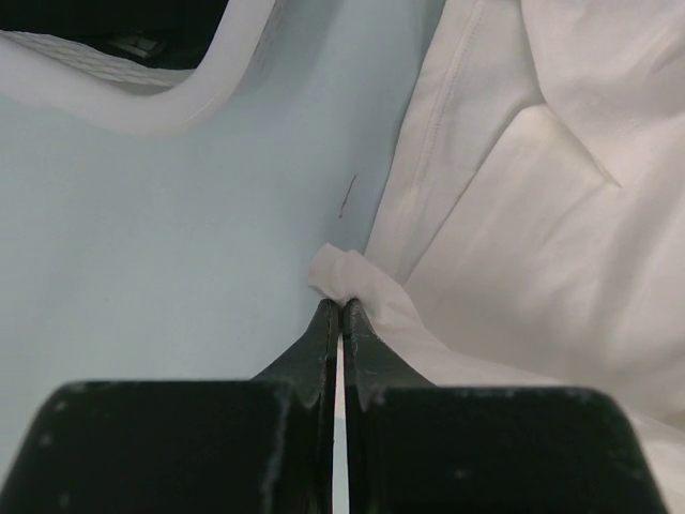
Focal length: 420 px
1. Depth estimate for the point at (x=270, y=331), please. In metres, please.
0.247
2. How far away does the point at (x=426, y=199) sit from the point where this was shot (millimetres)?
224
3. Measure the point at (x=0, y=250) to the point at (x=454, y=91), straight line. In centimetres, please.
29.8
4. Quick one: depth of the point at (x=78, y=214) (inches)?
10.2
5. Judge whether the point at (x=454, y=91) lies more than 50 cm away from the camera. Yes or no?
no
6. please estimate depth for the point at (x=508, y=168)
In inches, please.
8.5
